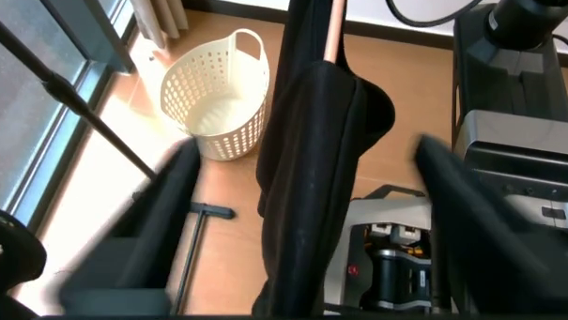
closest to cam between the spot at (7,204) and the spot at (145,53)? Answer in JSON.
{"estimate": "spot at (7,204)"}
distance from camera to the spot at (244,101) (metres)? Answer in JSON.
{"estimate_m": 1.31}
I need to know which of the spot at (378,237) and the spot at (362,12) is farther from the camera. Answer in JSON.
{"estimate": "spot at (362,12)"}
